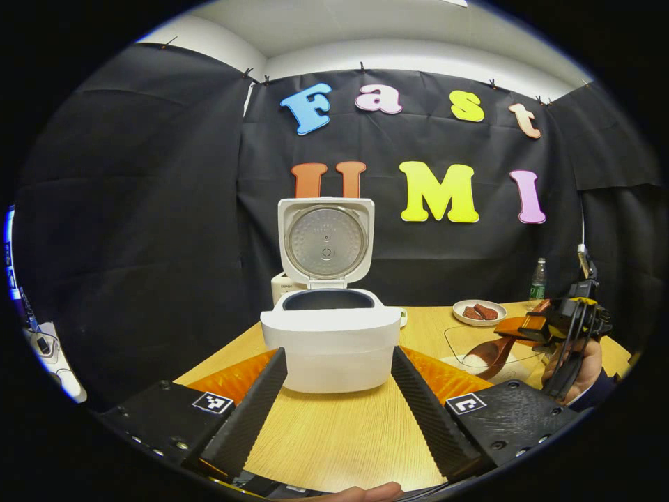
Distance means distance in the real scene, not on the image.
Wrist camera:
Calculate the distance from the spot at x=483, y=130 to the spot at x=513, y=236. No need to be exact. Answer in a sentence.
The estimated distance from the spot at x=513, y=236 to the spot at x=483, y=130 is 24 in.

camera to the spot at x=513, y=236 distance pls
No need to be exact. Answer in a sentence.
Seen from the camera, the spot at x=513, y=236 lies at a depth of 29 in.

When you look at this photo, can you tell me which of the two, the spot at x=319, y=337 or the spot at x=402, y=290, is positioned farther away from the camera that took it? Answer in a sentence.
Comparing how far the spot at x=319, y=337 and the spot at x=402, y=290 are from the camera, the farther is the spot at x=402, y=290.

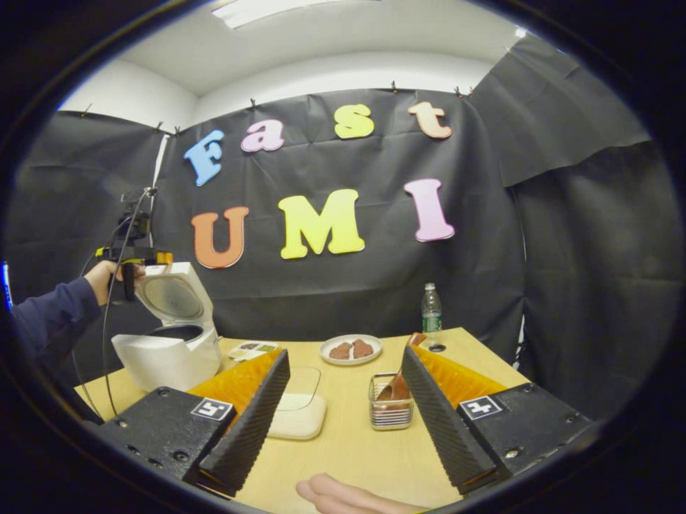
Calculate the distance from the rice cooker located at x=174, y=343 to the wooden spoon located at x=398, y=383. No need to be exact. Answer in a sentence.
The estimated distance from the wooden spoon located at x=398, y=383 to the rice cooker located at x=174, y=343 is 17 in.

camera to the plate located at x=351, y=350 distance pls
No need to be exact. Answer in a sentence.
Seen from the camera, the plate located at x=351, y=350 lies at a depth of 26 in.

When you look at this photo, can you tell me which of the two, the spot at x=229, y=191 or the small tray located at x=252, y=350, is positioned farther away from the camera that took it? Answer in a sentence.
Comparing how far the spot at x=229, y=191 and the small tray located at x=252, y=350 are from the camera, the farther is the spot at x=229, y=191.

